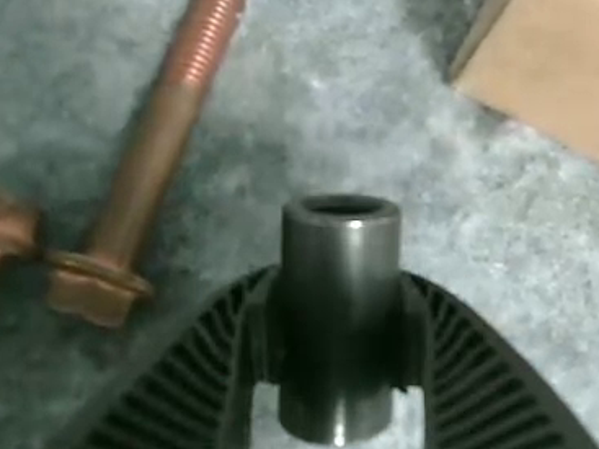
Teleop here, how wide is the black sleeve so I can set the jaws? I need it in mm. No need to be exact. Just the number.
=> 20
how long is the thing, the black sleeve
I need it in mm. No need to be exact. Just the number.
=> 38
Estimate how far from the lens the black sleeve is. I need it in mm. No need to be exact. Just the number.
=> 109
